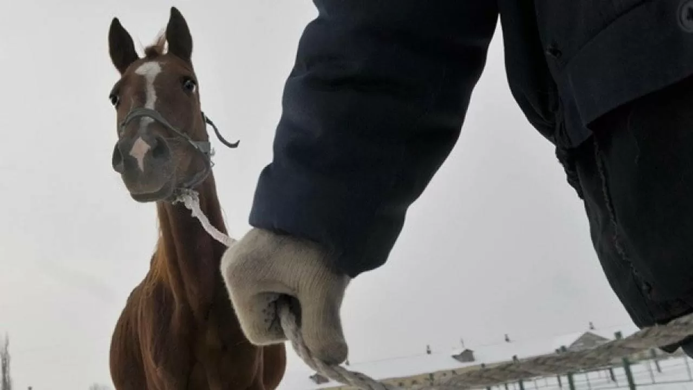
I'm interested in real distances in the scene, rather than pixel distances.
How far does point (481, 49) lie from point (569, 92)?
0.19 m

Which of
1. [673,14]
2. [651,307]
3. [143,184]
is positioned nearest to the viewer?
[673,14]

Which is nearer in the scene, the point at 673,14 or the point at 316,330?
the point at 673,14

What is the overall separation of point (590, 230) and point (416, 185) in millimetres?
245

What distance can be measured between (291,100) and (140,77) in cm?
166

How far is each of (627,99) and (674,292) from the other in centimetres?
18

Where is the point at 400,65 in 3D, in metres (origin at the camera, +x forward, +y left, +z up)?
(0.65, -0.06, 0.15)

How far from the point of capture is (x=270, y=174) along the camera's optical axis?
2.19 feet

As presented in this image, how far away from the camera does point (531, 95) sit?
0.67 meters

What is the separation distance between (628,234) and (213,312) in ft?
5.55

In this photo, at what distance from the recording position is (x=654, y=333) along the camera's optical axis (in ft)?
1.61

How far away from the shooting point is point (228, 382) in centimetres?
197

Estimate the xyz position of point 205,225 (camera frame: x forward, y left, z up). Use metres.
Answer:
(1.65, 0.41, -0.09)

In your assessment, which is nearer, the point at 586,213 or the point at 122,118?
the point at 586,213

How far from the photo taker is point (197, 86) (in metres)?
2.36

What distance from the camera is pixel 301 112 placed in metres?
0.65

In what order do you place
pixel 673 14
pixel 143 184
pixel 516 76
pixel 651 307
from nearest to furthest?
1. pixel 673 14
2. pixel 651 307
3. pixel 516 76
4. pixel 143 184

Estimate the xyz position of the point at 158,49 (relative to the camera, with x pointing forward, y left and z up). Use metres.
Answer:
(2.53, 0.84, 0.65)

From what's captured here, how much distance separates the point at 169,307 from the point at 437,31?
1.74 m

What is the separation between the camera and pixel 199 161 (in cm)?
213

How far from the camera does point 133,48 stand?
2703 mm

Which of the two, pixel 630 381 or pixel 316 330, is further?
pixel 630 381

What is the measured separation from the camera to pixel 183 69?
90.7 inches
